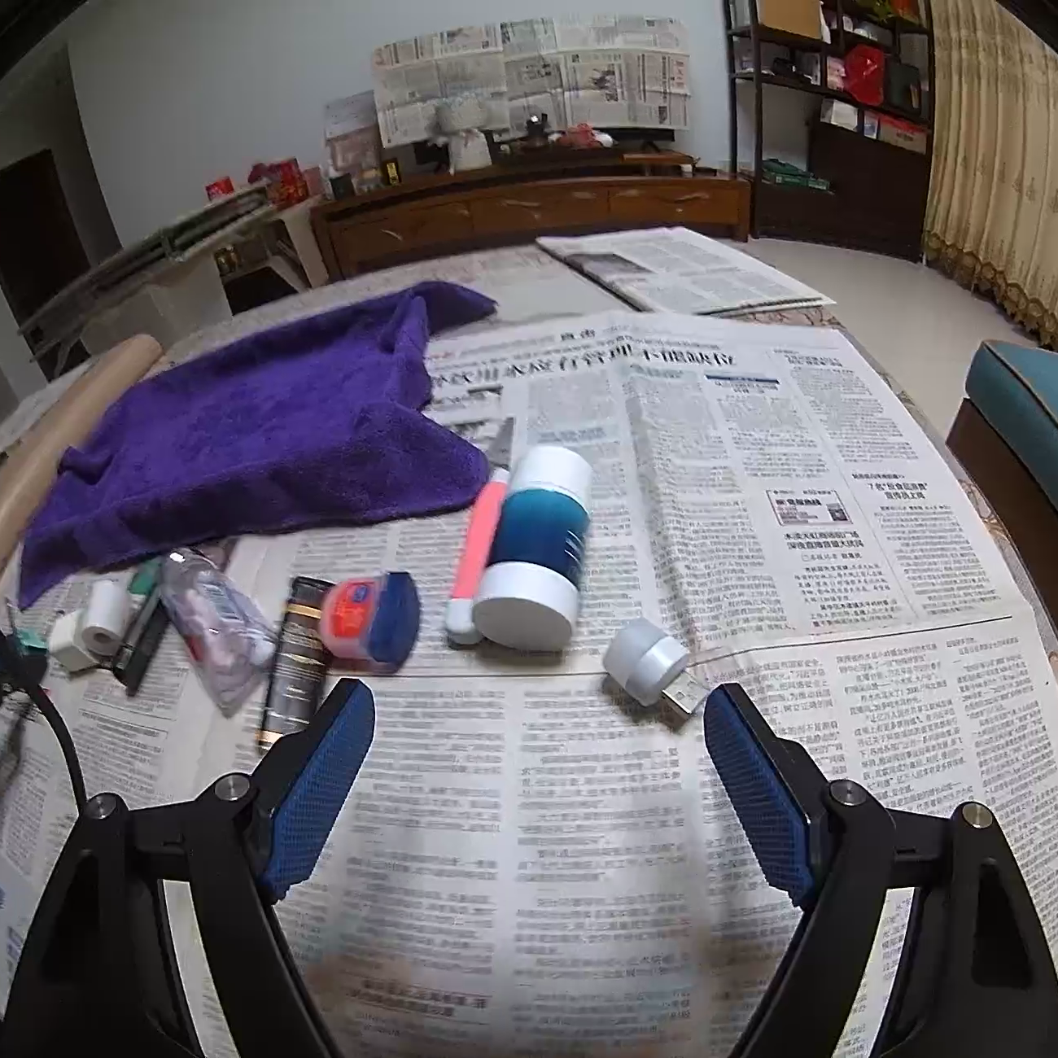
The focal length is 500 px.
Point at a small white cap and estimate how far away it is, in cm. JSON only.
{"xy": [643, 660], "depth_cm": 15.3}
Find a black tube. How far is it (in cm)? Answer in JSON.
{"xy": [297, 660], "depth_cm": 17.6}
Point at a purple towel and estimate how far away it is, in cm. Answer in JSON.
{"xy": [260, 440], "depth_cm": 29.6}
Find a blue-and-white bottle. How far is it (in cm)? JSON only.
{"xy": [541, 546], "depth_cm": 17.1}
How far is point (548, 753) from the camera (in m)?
0.157
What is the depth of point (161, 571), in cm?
19.5
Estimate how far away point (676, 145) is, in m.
1.606
